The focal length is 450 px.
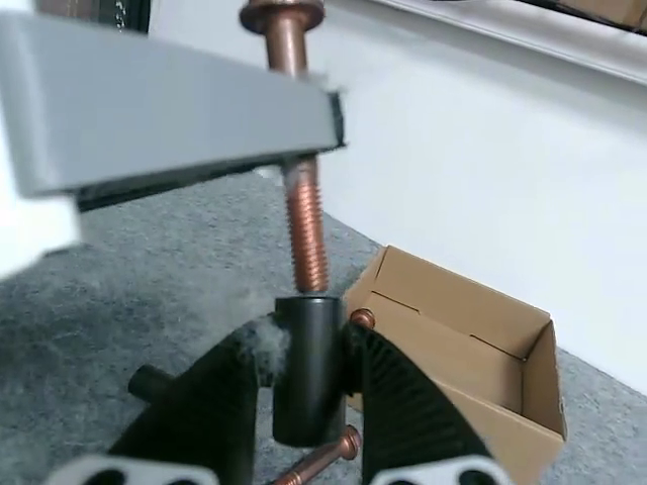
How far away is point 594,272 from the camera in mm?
417

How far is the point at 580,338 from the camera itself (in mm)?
438

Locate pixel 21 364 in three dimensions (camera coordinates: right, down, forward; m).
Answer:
(-0.174, 0.068, 0.254)

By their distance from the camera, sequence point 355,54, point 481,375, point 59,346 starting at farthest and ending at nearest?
point 355,54 → point 481,375 → point 59,346

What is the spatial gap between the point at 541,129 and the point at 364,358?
0.375 meters

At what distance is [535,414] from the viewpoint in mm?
314

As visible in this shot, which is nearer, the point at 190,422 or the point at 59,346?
the point at 190,422

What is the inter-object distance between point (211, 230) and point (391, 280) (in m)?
0.180

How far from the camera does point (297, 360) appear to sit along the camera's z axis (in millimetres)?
112

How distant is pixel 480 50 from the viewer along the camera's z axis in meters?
0.426

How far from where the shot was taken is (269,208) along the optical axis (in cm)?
52.5

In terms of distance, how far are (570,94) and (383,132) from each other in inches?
7.18

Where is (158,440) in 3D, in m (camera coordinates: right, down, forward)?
(-0.031, 0.034, 0.080)

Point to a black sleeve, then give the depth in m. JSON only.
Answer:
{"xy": [306, 388], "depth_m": 0.111}

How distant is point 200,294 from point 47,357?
0.111 metres

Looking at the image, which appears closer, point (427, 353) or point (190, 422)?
point (190, 422)

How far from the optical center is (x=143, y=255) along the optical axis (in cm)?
37.4

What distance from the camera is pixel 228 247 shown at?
42.5 cm
